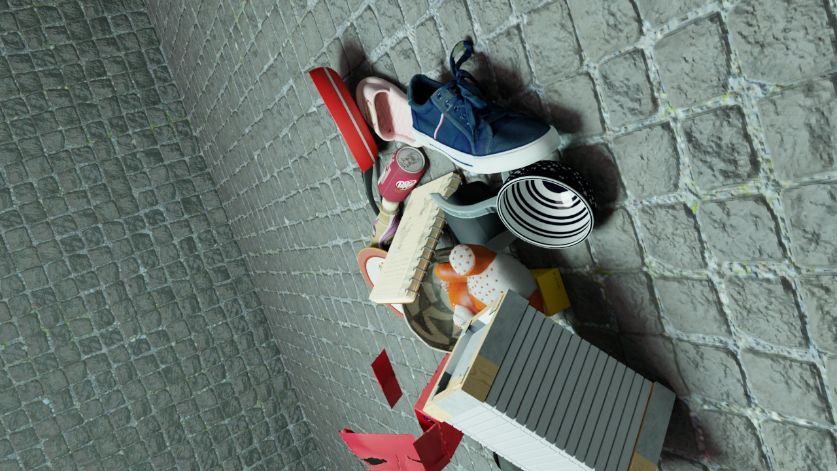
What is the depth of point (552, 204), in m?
0.713
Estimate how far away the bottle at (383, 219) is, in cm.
121.8
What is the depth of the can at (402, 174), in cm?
108.0
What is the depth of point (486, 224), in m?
0.843
